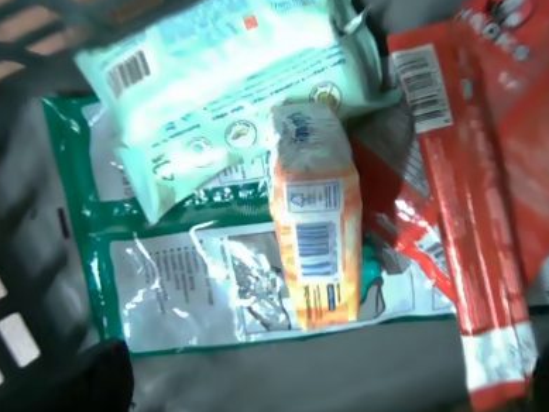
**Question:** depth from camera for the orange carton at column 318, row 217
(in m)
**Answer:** About 0.145 meters from the camera.

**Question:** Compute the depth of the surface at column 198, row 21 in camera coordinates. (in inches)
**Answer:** About 7.6 inches from the camera.

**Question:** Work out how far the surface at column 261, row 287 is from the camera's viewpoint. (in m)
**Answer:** Depth: 0.228 meters.

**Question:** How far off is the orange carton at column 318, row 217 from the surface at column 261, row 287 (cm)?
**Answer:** Just about 9.2 centimeters.

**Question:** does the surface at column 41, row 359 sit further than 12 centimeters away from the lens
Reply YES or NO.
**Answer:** YES

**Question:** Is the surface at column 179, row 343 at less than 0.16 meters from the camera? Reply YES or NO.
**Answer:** NO

